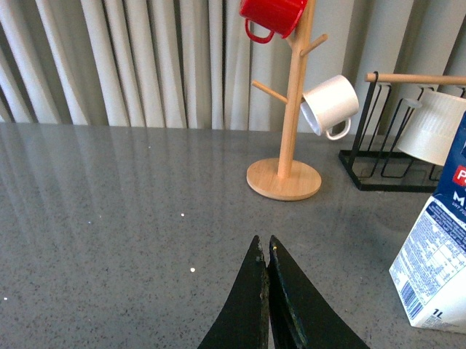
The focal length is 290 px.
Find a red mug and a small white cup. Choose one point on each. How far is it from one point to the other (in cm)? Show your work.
Red mug: pixel (271, 16), depth ≈ 34.9 cm
Small white cup: pixel (329, 105), depth ≈ 41.4 cm
Difference across the image ≈ 13.0 cm
Depth difference = 41.4 - 34.9 = 6.5 cm
Straight-line distance = sqrt(difference across the image^2 + depth difference^2) = sqrt(13.0^2 + 6.5^2) = 14.5 cm
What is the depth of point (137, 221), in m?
0.403
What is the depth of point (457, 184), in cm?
24.5
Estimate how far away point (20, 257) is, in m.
0.336
